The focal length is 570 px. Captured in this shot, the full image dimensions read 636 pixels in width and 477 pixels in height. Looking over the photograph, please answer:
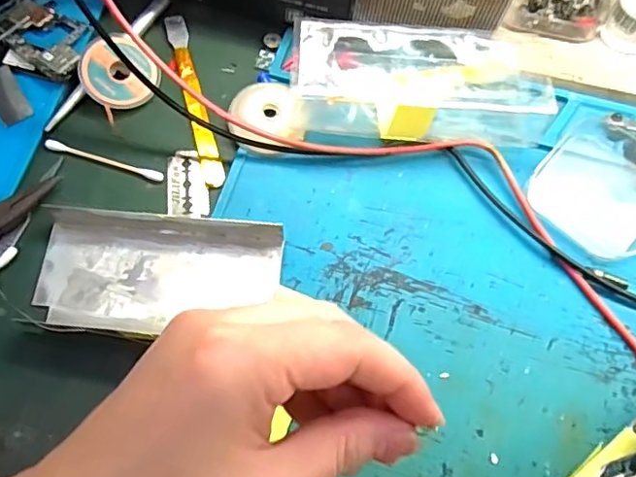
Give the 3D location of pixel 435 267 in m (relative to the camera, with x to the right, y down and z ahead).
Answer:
(0.059, 0.014, 0.296)

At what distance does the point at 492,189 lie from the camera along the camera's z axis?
1.028ft

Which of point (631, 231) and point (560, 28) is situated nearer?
point (631, 231)

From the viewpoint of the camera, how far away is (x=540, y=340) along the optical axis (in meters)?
0.287

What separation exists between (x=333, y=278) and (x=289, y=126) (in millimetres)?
88

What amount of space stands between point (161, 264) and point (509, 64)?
0.685 ft

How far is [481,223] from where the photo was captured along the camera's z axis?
12.12 inches

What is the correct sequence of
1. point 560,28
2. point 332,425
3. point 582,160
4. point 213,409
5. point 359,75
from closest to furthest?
point 213,409 < point 332,425 < point 359,75 < point 582,160 < point 560,28

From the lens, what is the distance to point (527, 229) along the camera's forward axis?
0.307m

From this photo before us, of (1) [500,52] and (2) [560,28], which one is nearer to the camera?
(1) [500,52]

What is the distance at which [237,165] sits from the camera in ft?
1.018

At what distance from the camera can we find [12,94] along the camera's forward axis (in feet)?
1.031

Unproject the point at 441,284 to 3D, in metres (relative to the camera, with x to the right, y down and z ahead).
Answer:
(0.061, 0.023, 0.293)

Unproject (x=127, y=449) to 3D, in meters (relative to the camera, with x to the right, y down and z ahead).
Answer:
(-0.053, 0.059, 0.156)

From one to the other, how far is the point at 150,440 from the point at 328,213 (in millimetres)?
172

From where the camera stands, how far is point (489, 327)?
28.7cm

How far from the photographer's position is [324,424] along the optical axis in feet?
0.635

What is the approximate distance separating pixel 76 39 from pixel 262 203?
155 millimetres

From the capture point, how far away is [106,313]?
0.903 feet

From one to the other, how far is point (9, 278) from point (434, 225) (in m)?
0.222

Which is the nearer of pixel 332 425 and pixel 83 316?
pixel 332 425

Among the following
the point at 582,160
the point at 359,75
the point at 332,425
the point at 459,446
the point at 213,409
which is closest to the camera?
the point at 213,409

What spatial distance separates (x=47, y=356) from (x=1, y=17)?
210mm
